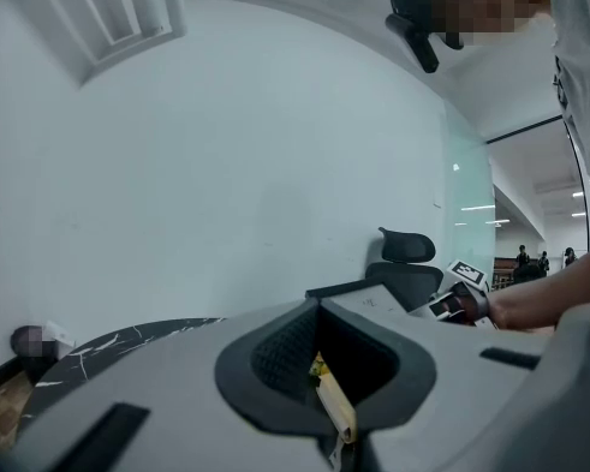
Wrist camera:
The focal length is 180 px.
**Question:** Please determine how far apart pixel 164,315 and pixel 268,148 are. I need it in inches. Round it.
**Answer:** 32 inches.

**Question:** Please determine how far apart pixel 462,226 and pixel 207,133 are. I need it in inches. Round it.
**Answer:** 68 inches.

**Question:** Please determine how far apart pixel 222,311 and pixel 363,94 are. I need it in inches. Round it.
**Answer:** 54 inches.

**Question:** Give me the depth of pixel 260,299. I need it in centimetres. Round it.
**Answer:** 74 centimetres.

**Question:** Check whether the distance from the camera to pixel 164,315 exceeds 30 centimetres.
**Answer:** Yes.

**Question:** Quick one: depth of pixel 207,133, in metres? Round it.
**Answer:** 0.68 metres.

